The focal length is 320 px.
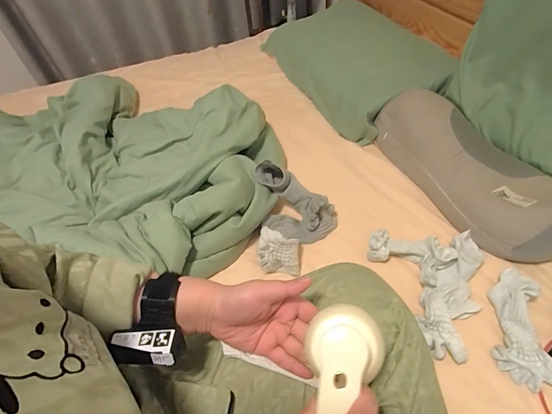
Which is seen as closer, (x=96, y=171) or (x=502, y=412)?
(x=502, y=412)

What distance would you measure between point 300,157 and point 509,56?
0.504m

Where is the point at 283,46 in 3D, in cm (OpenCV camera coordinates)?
(3.1, -55.5, 113.5)

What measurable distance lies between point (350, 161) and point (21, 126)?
897 mm

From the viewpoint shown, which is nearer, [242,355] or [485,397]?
[242,355]

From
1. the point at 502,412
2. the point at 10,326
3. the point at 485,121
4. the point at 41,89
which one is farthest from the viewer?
the point at 41,89

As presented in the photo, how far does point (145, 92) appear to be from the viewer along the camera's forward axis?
3.728 ft

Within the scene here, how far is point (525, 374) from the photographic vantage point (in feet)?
1.433

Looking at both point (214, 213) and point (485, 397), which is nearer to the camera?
point (485, 397)

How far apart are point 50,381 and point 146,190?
516mm

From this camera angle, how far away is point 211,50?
1.319 m

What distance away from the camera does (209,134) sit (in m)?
0.730

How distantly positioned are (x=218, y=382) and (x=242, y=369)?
0.097ft

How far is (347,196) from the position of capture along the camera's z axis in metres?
0.756

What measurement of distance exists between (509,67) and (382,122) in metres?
0.276

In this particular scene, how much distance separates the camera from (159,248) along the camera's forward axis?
567 millimetres

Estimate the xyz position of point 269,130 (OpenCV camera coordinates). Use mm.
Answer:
(-16, -201, 860)

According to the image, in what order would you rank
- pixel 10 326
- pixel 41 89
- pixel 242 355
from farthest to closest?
pixel 41 89 → pixel 242 355 → pixel 10 326

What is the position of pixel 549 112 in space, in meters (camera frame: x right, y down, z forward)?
(0.527, -0.181, 0.596)

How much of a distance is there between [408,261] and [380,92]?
0.452m

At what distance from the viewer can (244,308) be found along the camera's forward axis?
1.076 feet

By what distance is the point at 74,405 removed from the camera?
0.214 metres

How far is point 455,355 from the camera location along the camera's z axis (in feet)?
1.492
